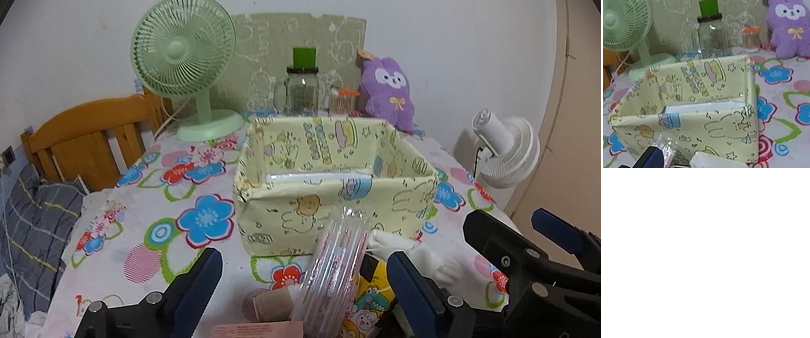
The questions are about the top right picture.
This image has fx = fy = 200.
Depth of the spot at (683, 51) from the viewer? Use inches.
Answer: 28.0 inches
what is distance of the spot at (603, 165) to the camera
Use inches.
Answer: 11.6 inches
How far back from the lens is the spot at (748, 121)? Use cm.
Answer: 20.0 centimeters
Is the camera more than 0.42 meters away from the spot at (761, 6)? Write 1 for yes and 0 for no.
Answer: 1
